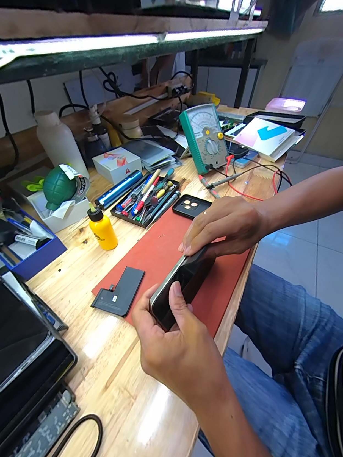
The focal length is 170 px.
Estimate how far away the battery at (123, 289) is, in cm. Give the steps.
Opposite edges: (127, 266), (108, 312)
Real size ≈ 8.1 cm
Size in the image = √((127 − 108)² + (312 − 266)²) = 50 px
Distance = focal length × real size ÷ size in the image = 170 × 8.1 ÷ 50 = 27.5 cm
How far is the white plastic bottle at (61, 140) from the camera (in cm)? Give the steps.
Opposite edges: (53, 111), (87, 178)
Real size ≈ 18.8 cm
Size in the image = √((87 − 53)² + (178 − 111)²) = 75 px
Distance = focal length × real size ÷ size in the image = 170 × 18.8 ÷ 75 = 42.6 cm
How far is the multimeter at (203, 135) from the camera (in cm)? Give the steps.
Opposite edges: (195, 105), (216, 168)
Real size ≈ 18.4 cm
Size in the image = √((216 − 195)² + (168 − 105)²) = 66 px
Distance = focal length × real size ÷ size in the image = 170 × 18.4 ÷ 66 = 47.4 cm
